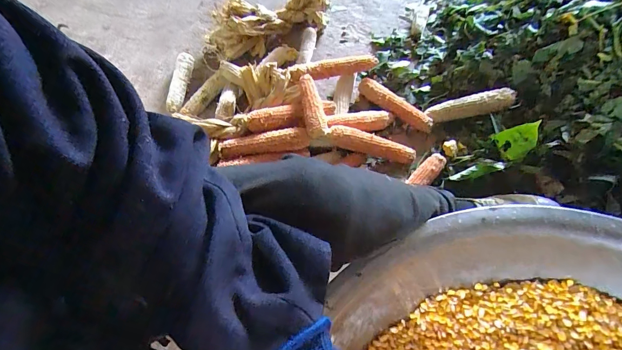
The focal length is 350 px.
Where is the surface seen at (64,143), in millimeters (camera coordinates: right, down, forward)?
(-114, -14, 162)

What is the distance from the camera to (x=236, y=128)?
68.4cm

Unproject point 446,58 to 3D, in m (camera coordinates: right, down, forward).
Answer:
(0.318, -0.274, 0.824)

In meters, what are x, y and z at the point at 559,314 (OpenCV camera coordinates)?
(0.349, 0.196, 0.491)

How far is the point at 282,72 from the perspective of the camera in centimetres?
72.6

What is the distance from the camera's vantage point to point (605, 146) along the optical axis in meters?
0.573

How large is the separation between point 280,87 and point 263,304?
22.54 inches

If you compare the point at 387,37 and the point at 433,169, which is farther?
the point at 387,37

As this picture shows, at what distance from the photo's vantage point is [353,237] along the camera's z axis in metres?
0.300

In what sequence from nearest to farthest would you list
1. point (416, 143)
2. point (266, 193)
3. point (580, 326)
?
point (266, 193) → point (580, 326) → point (416, 143)

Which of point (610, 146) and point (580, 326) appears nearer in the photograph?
point (580, 326)

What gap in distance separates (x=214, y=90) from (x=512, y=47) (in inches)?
25.75

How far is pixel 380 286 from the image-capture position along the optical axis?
452 mm

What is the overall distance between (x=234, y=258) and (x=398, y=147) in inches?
20.97

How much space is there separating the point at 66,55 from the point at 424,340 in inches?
21.34

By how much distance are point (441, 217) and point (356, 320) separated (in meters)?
0.177

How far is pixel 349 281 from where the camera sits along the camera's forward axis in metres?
0.417

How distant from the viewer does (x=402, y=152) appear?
691 millimetres

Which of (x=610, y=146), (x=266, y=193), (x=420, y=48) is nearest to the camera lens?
(x=266, y=193)

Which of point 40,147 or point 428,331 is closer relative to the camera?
point 40,147

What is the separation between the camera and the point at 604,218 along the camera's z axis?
44.0 cm

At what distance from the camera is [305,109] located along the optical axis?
0.671m

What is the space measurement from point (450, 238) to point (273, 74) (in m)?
0.466
